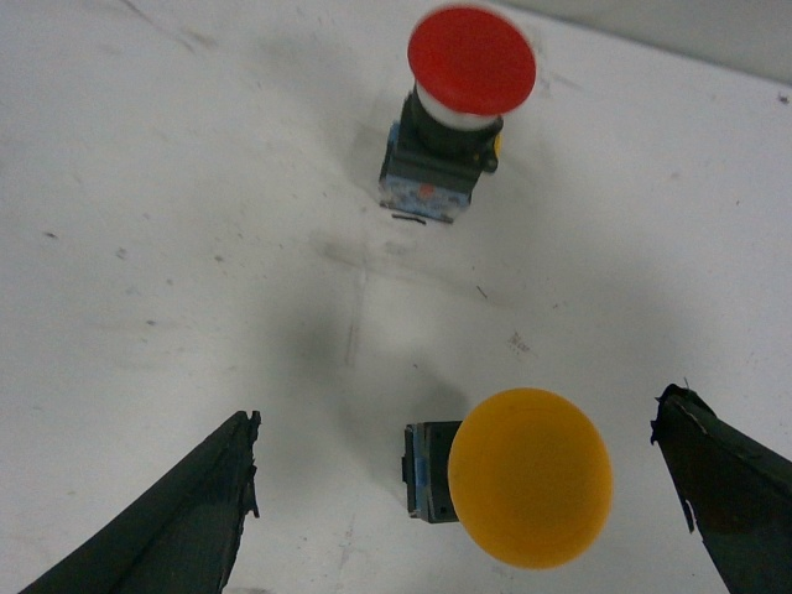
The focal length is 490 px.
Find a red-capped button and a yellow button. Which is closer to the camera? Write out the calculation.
Red-capped button: at (470, 60), depth ≈ 14.3 cm
Yellow button: at (531, 475), depth ≈ 10.7 cm
Depths: 10.7 < 14.3
Closer to the camera: yellow button
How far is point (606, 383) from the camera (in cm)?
20.0
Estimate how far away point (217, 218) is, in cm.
19.4
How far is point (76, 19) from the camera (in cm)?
20.9
